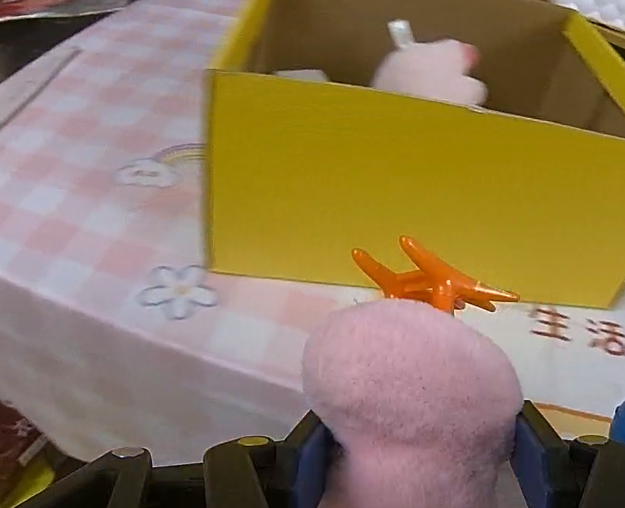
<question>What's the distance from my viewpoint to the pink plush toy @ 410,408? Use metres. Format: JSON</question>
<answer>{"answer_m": 0.121}</answer>
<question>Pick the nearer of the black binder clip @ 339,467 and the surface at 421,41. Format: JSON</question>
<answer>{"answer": null}</answer>
